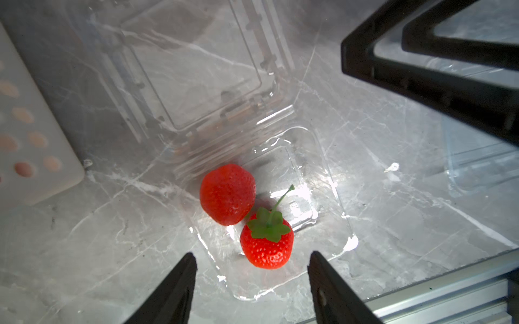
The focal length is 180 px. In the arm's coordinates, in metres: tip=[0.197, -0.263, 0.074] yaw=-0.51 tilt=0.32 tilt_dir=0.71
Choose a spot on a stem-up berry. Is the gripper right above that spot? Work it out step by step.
Stem-up berry: pixel (266, 244)
Where the gripper would land: (249, 227)
Error right in the picture ≈ 0.011 m
Error up in the picture ≈ -0.009 m
Picture right, in the arm's axes = (cos(yaw), sin(yaw)) = (cos(-0.51), sin(-0.51)) = (0.873, -0.488)
Picture up, in the arm's axes = (-sin(yaw), cos(yaw)) = (0.488, 0.873)
Move = error right · picture right + error up · picture up = 0.011 · (0.873, -0.488) + (-0.009) · (0.488, 0.873) = (0.005, -0.013) m
Goal = tip + move = (0.197, -0.263) + (0.005, -0.013) = (0.202, -0.276) m
Length of the move = √(0.005² + (-0.013)²) = 0.014 m
Lined up (within 0.02 m)? 0.014 < 0.02, so yes
